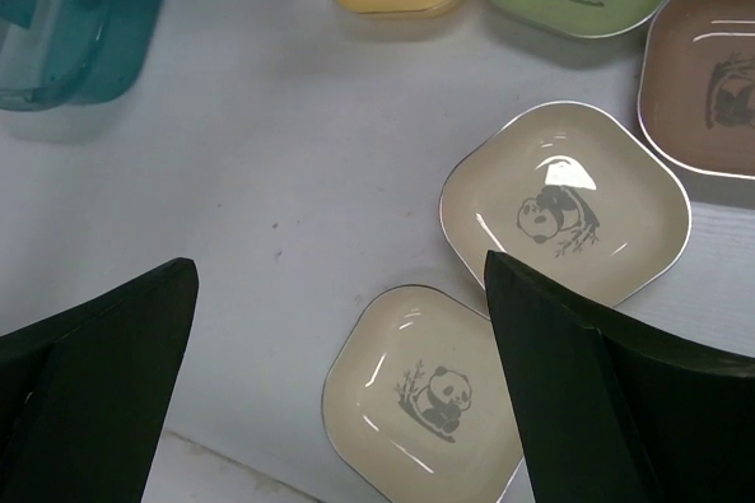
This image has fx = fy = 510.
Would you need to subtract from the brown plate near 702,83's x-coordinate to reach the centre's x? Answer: Yes
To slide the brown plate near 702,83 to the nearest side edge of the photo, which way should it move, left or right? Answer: Right
